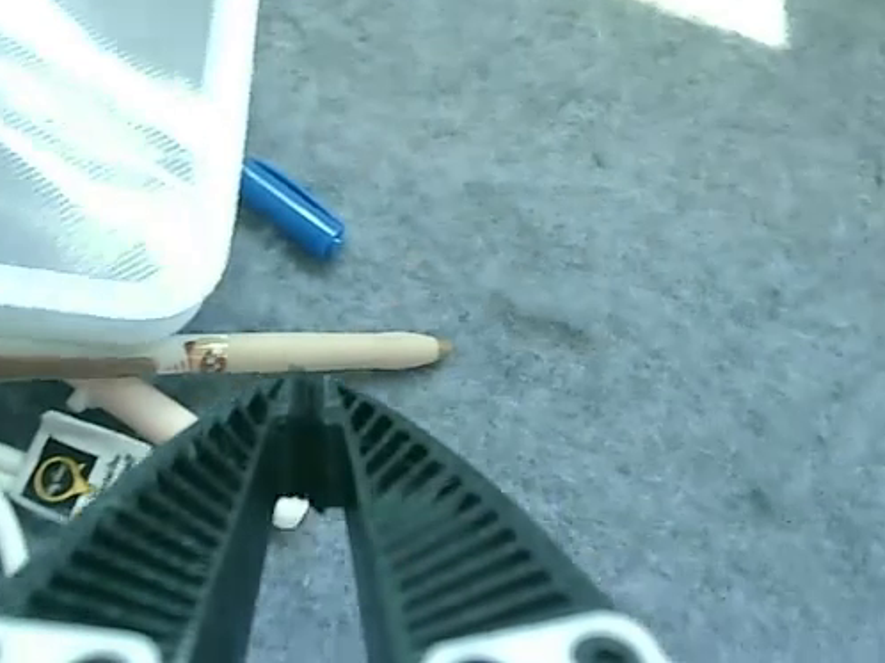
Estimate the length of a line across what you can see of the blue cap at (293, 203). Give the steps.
True size: about 1.5 cm
Edges: (275, 228), (304, 190)
Size in pixels = sqrt((304 - 275)^2 + (228 - 190)^2) = 48 px
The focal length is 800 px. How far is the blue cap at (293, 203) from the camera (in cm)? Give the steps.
Distance = focal length * true size / size in pixels = 800 * 1.5 / 48 = 25.0 cm
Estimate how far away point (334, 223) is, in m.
0.244
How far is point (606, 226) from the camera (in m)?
0.272
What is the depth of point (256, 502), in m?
0.107
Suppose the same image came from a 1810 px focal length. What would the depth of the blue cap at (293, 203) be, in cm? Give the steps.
Distance = focal length * true size / size in pixels = 1810 * 1.5 / 48 = 56.6 cm
